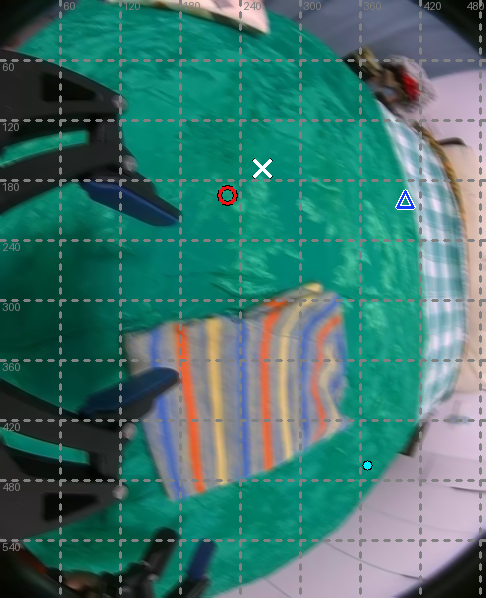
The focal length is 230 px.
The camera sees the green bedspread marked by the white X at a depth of 9.8 in.
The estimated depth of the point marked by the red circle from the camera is 8.8 in.
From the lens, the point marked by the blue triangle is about 25.2 in away.
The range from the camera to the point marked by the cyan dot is 16.5 in.
